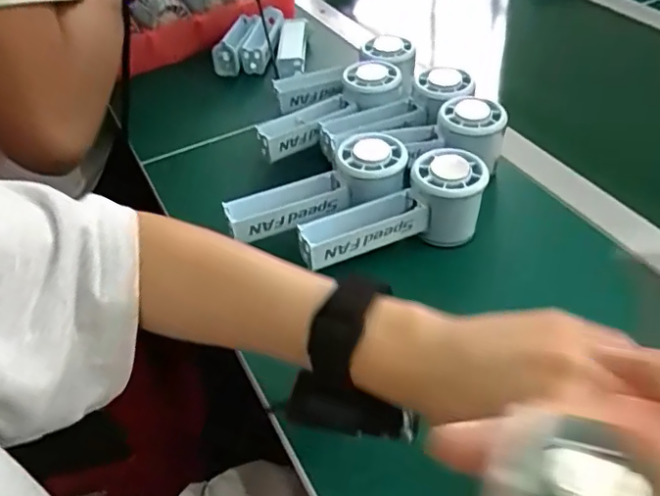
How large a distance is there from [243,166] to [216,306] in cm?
26.0

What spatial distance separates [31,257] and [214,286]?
9.2 centimetres

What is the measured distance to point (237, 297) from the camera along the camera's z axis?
0.308 metres

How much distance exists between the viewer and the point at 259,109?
26.00 inches

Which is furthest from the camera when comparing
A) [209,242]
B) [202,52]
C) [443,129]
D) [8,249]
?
[202,52]

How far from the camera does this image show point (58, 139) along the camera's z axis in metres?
0.443

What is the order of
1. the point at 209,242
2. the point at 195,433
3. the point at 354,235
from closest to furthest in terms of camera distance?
the point at 209,242
the point at 354,235
the point at 195,433

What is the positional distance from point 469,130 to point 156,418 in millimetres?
783

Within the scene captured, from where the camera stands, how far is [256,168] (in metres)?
0.543

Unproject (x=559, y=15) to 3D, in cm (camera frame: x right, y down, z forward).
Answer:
(34.9, -35.4, 85.5)

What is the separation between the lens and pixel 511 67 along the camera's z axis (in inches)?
41.44

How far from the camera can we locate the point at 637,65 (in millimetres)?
832

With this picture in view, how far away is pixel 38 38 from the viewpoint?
16.63 inches

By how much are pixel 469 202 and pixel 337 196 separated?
4.03 inches

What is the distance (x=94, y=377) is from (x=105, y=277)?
0.065 metres

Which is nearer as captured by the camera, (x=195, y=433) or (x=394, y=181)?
(x=394, y=181)

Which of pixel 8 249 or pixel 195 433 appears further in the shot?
pixel 195 433

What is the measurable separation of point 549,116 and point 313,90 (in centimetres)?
66.3

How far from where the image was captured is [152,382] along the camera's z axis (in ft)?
3.305

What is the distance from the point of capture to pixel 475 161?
1.414ft

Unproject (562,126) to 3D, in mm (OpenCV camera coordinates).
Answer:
(435, -226, 1052)

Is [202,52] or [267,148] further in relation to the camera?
[202,52]

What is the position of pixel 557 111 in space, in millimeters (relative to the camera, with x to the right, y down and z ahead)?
(421, -252, 1039)
